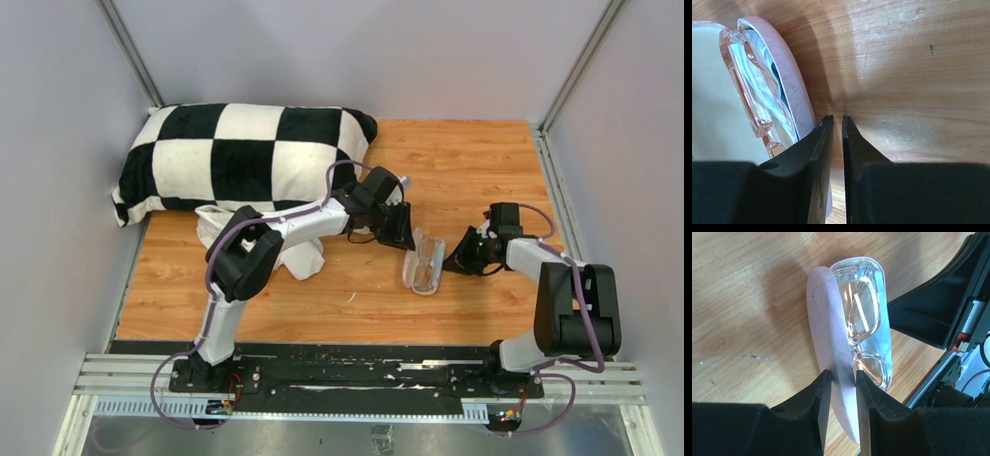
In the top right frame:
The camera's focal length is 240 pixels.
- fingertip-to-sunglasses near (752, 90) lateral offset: Left 5.4 cm.
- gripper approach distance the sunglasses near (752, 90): 1.6 cm.
